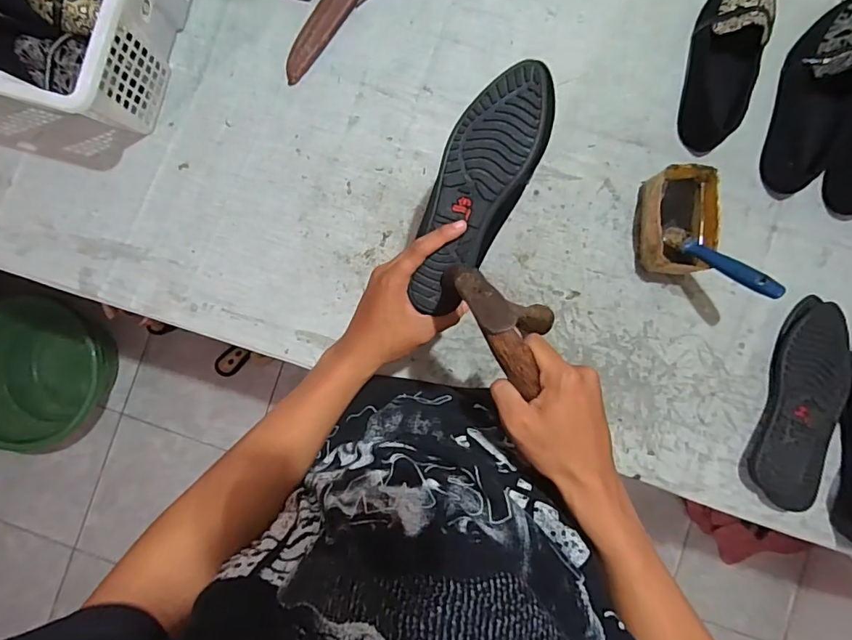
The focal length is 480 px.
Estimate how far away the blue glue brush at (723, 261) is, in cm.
54.1
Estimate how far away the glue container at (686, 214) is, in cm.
59.8
